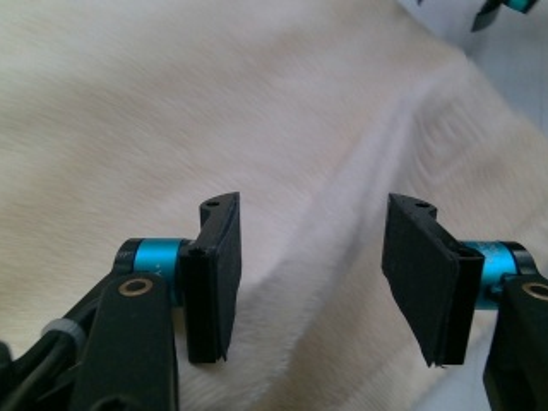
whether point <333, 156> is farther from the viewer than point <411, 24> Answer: no
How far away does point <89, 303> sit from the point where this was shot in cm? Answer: roughly 7.3 centimetres
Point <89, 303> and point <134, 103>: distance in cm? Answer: roughly 15.0 centimetres
